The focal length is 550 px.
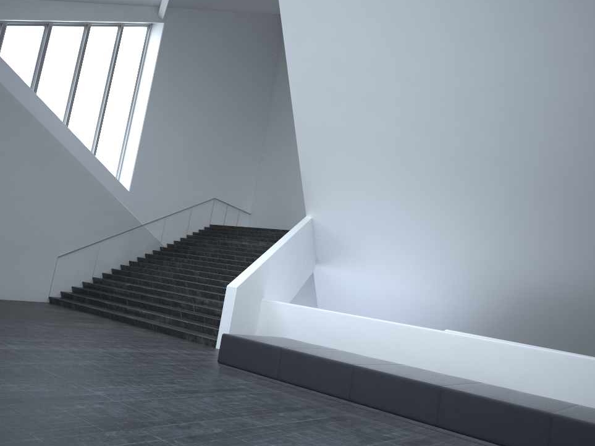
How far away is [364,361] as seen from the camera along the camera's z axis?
24.3 feet

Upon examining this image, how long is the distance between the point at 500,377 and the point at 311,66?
7.71 metres

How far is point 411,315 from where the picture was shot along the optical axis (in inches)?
649

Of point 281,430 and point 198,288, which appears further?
point 198,288

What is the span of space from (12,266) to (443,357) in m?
10.8

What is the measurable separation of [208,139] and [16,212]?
9.10 metres

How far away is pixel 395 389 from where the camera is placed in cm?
639

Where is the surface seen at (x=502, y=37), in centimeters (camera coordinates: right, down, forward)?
(339, -308, 904)

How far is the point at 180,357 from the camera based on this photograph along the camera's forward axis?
8.97 metres

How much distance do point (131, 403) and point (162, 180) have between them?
14604 millimetres

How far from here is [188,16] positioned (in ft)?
64.6

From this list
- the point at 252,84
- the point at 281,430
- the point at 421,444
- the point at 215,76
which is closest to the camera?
the point at 281,430

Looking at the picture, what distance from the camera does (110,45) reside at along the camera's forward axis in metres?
17.1

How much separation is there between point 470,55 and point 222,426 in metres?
7.64

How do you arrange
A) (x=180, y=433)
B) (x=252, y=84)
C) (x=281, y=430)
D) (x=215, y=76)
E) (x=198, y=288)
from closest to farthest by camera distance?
(x=180, y=433) → (x=281, y=430) → (x=198, y=288) → (x=215, y=76) → (x=252, y=84)

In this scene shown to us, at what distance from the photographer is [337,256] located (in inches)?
680

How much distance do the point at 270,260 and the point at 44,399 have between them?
27.2 feet

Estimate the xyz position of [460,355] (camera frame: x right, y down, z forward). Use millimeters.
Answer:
(2915, 2368, 9781)

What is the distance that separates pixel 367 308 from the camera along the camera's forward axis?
18.1 metres

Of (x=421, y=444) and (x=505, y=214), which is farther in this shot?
(x=505, y=214)

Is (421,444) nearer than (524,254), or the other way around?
(421,444)

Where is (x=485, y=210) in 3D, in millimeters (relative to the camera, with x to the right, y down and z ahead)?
(4051, -259, 11748)

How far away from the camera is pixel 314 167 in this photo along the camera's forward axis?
15.0 meters
